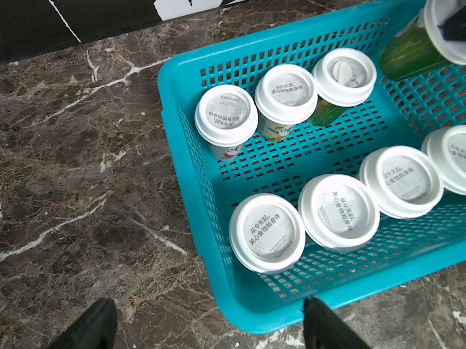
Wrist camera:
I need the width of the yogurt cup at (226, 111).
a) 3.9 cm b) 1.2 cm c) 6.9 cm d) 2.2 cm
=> c) 6.9 cm
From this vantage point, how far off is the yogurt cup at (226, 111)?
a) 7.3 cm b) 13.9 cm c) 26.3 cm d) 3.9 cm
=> c) 26.3 cm
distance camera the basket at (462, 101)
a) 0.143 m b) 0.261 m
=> b) 0.261 m
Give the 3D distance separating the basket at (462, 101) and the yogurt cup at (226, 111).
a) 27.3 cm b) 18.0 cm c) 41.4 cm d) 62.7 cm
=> a) 27.3 cm
